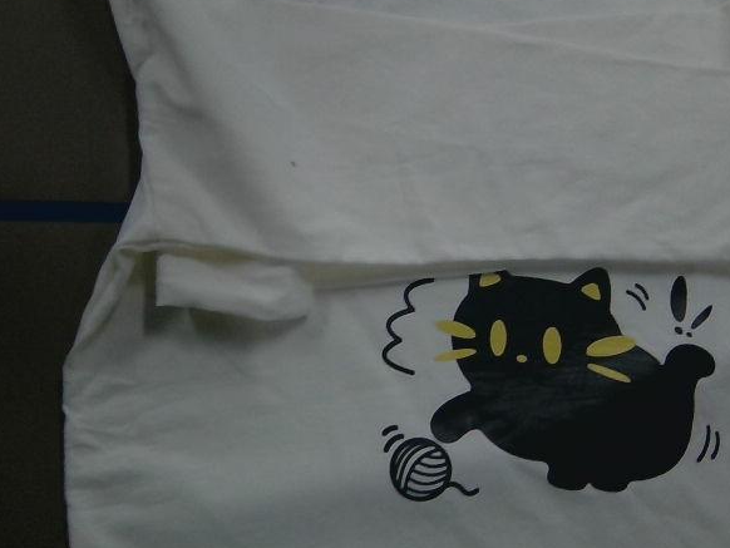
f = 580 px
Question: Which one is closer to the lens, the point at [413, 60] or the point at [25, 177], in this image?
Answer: The point at [25, 177]

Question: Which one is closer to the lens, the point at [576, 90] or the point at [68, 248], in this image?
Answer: The point at [68, 248]

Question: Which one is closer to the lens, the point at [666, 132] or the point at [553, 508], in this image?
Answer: The point at [553, 508]

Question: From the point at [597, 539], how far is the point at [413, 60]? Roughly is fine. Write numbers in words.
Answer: Two hundred sixty-nine millimetres

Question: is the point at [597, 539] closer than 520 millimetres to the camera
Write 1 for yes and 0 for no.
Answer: 1

